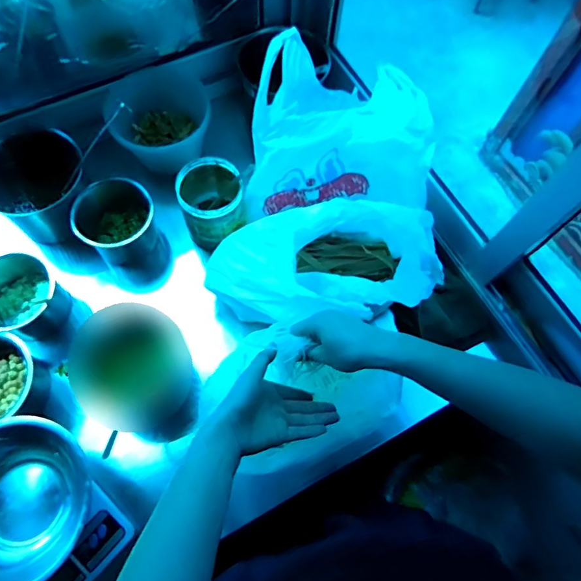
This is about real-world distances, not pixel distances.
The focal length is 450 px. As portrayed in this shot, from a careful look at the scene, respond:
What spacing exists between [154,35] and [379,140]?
1.696 feet

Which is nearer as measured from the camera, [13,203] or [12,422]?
[12,422]

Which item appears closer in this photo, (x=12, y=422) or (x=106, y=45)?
(x=12, y=422)

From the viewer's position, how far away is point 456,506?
0.863 m

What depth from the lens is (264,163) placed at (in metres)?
0.564

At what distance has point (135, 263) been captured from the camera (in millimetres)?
718

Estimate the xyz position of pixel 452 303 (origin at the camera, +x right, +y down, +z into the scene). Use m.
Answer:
(0.246, 0.020, 0.692)

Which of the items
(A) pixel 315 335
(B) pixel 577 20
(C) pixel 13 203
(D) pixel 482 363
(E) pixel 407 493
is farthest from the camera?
(B) pixel 577 20

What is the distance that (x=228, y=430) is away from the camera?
41.6cm

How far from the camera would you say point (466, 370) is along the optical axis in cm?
40.5

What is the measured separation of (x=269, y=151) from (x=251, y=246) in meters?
0.123

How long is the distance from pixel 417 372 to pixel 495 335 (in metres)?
0.316

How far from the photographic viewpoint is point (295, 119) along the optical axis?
0.568 meters

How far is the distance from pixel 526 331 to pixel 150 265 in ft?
1.955

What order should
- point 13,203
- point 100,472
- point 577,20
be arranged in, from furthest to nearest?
1. point 577,20
2. point 13,203
3. point 100,472

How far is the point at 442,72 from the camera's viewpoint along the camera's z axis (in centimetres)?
182.5

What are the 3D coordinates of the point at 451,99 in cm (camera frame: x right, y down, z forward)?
(65.8, -78.3, 184.9)

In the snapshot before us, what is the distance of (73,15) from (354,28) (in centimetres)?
148.6

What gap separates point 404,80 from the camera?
0.631 meters

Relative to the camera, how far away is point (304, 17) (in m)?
0.774

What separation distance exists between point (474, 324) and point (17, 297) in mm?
693

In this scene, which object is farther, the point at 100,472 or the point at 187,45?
the point at 187,45

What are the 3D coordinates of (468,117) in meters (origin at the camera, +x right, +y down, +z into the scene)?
(0.729, -0.711, 1.857)
